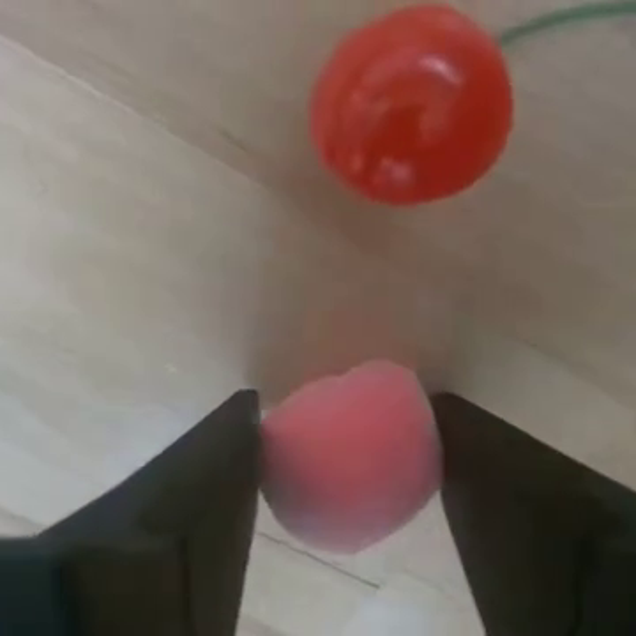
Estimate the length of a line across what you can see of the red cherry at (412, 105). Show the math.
Real size ≈ 2.6 cm
Edges: (311, 133), (509, 80)
Size in the image = √((509 - 311)² + (133 - 80)²) = 205 px
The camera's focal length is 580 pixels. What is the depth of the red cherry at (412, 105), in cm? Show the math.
Distance = focal length · real size / size in the image = 580 · 2.6 / 205 = 7.4 cm
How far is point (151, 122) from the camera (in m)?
0.091
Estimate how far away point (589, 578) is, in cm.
6.1
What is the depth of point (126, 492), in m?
0.064
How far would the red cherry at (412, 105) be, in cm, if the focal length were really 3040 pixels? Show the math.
Distance = focal length · real size / size in the image = 3040 · 2.6 / 205 = 38.6 cm
